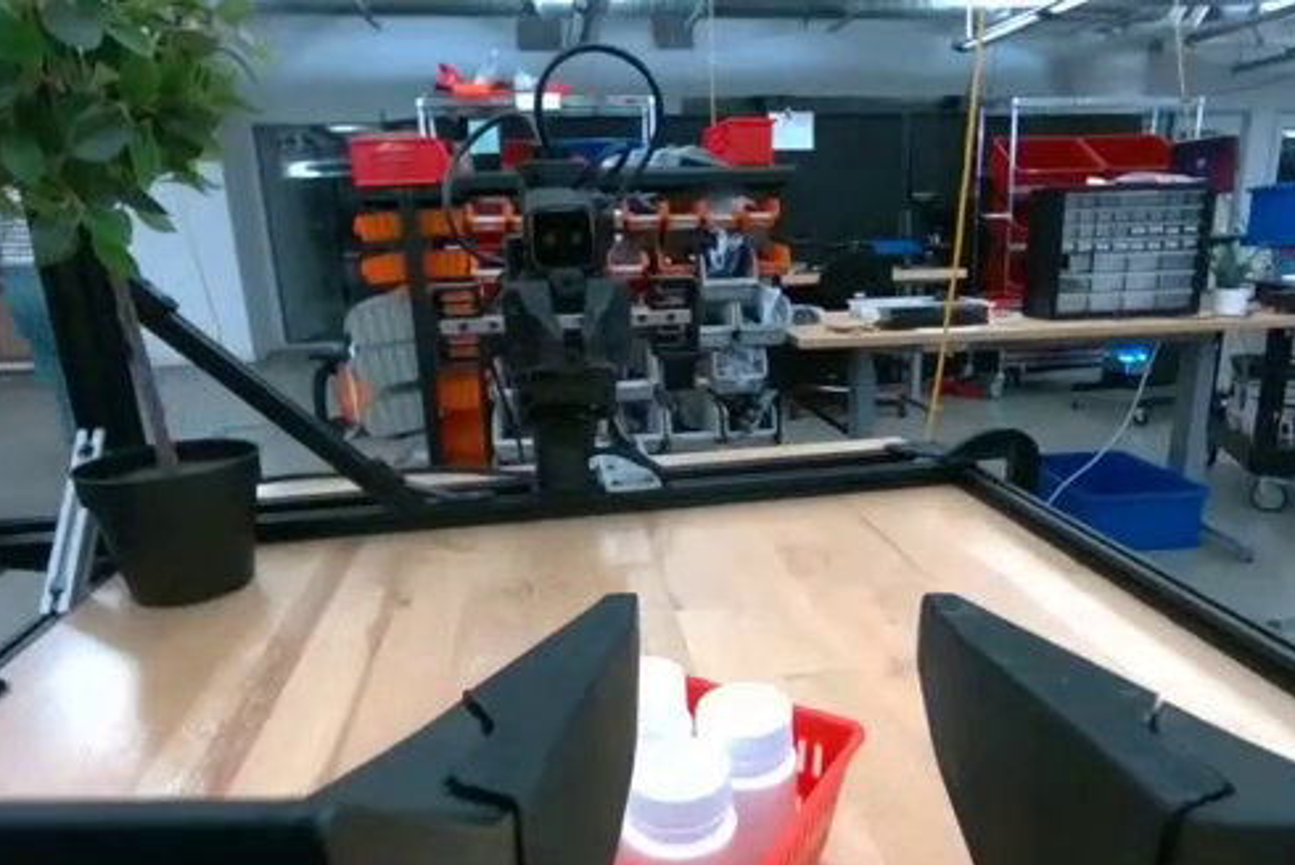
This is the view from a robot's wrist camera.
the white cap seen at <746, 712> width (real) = 3.4 cm.
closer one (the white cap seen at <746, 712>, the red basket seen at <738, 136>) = The white cap.
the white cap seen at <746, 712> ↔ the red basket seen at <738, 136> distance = 215.5 cm.
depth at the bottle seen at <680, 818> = 27.2 cm.
